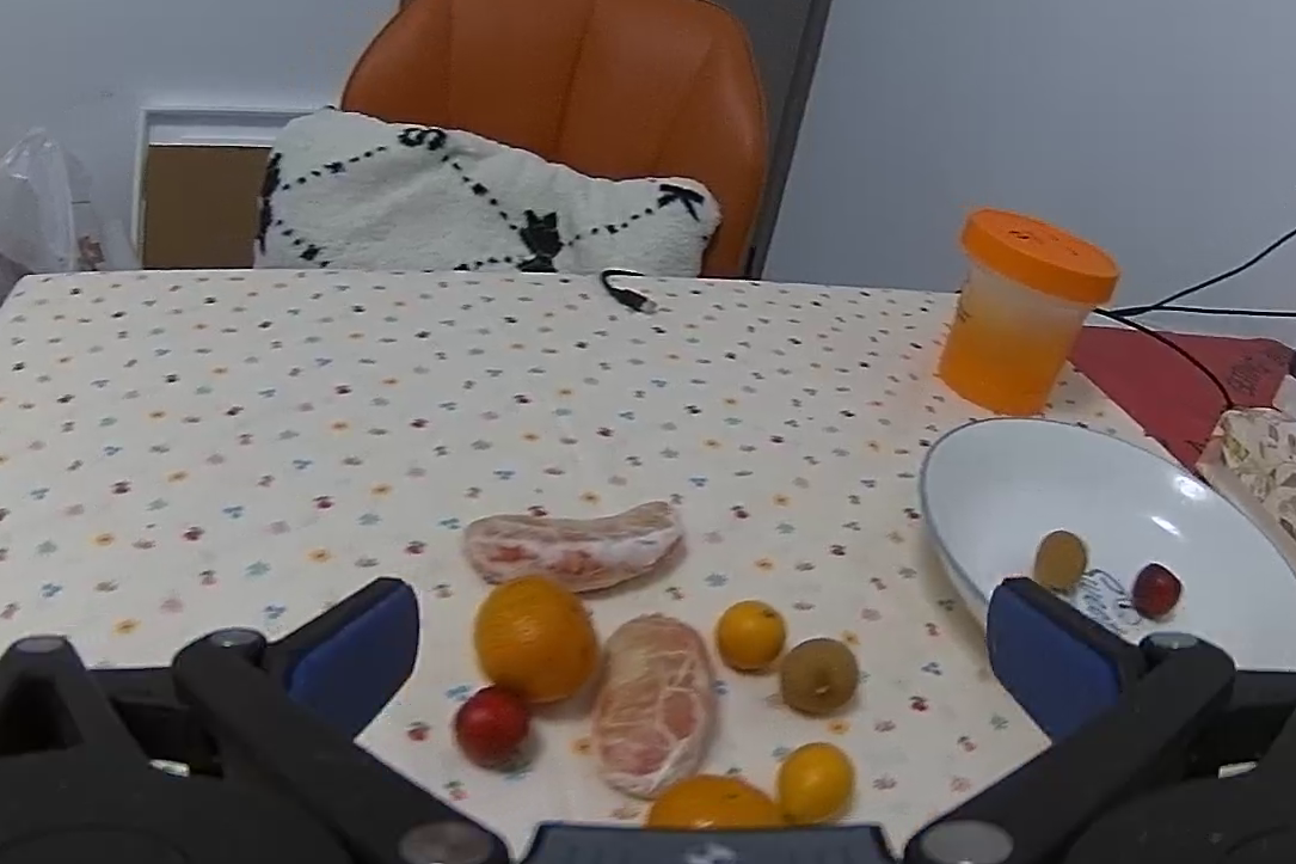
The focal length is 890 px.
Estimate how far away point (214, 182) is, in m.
1.398
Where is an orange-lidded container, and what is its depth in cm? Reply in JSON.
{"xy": [1038, 281], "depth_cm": 48.5}
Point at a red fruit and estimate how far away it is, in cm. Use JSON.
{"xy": [493, 723], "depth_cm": 23.8}
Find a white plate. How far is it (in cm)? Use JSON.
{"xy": [1005, 485], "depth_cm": 41.8}
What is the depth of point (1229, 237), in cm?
96.5
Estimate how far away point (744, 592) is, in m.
0.344
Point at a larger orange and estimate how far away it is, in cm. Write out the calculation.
Position in the image: (534, 636)
Edges: (479, 611), (595, 669)
Size in pixels = sqrt((595 - 479)**2 + (669 - 611)**2) = 130 px
True size ~ 4.0 cm
Distance = focal length * true size / size in pixels = 890 * 4.0 / 130 = 27.4 cm
